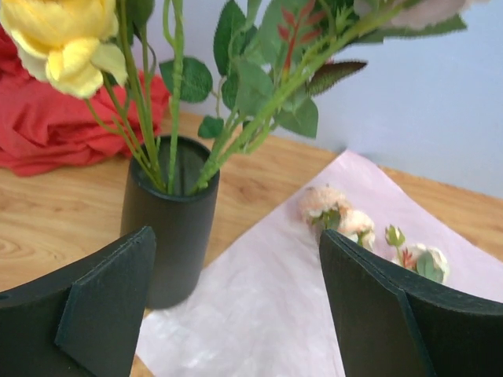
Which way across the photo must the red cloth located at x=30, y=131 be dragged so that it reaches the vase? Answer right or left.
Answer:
right
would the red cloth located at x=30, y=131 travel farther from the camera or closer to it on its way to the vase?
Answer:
closer
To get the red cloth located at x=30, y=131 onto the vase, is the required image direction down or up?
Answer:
down
